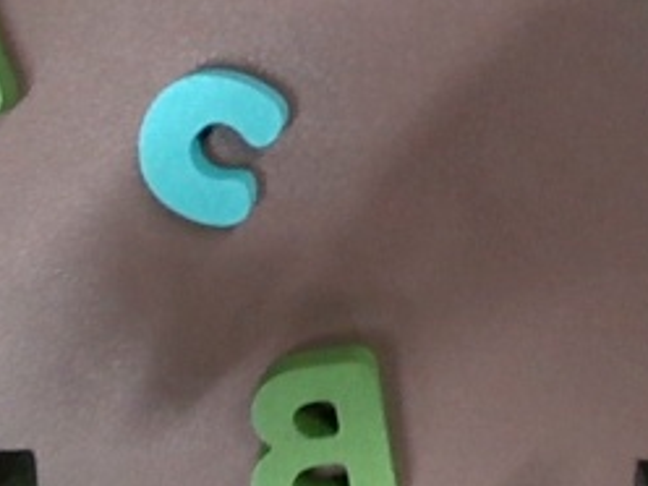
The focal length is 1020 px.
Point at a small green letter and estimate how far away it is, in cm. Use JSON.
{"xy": [325, 479], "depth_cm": 17.9}
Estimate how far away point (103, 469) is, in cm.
18.1
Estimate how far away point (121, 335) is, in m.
0.178
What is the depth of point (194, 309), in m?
0.177
